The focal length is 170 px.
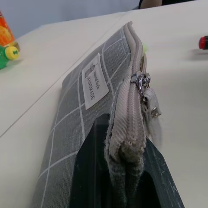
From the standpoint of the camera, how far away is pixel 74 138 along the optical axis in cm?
13.0

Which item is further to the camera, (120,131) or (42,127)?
(42,127)

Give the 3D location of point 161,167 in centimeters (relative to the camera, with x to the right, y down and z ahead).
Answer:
(2.1, 2.3, 6.3)

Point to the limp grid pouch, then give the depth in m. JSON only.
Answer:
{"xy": [88, 99], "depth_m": 0.144}

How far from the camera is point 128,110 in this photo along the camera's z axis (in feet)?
0.230

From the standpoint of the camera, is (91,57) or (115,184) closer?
(115,184)

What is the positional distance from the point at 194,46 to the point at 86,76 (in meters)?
0.200

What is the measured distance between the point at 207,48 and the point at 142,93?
0.226 metres

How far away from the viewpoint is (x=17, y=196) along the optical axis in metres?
0.137

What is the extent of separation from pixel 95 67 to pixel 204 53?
181 millimetres

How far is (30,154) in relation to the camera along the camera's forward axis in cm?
17.1

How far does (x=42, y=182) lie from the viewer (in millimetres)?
134

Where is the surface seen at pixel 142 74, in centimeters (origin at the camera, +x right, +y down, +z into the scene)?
(2.1, -1.6, 9.5)

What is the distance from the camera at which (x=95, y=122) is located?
0.254 feet

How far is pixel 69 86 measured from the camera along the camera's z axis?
20.6 centimetres

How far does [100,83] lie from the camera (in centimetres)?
14.3

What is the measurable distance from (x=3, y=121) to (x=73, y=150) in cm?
15.9

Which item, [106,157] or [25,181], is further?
[25,181]
